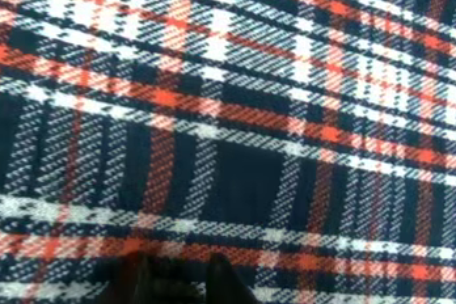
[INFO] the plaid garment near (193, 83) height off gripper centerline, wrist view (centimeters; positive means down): -5.9
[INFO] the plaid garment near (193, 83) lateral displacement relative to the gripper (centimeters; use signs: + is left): -0.2
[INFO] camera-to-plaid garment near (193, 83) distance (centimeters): 3.7
